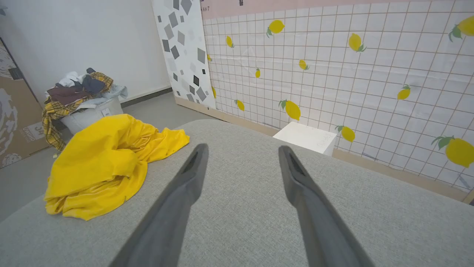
Is the cloth at pixel (x=96, y=179)'s width bigger than 60 millimetres? Return JSON. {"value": true}
Say how far the garment at pixel (x=66, y=95) is from the cloth at pixel (x=96, y=179). In mm, please. Return JSON. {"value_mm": 1092}
Which object, the garment at pixel (x=66, y=95) or the cloth at pixel (x=96, y=179), has more distance to the camera? Return JSON. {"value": "garment"}
